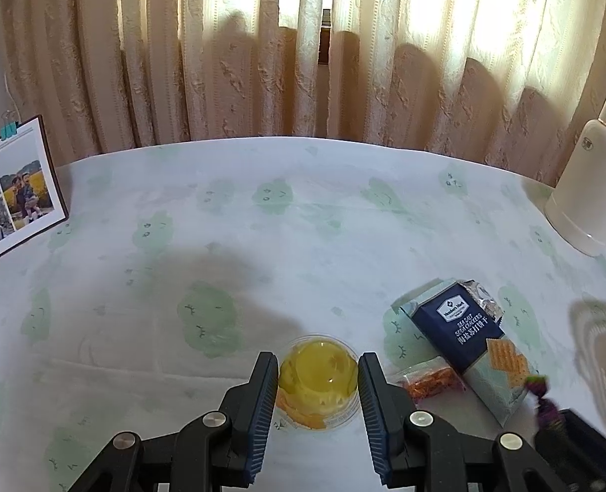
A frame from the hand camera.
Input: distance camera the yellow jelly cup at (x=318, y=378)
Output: The camera is 9.3 cm from the yellow jelly cup at (x=318, y=378).
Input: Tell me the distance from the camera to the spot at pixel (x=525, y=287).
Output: Roughly 25.1 cm from the viewpoint.
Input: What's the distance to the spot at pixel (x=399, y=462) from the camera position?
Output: Its depth is about 6.1 cm.
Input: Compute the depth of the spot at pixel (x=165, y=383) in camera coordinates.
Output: Close to 17.5 cm.
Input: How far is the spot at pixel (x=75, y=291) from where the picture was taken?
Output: Its depth is about 22.5 cm.
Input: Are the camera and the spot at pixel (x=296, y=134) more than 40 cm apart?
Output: Yep
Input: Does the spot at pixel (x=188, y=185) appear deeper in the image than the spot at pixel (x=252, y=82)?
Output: Nope
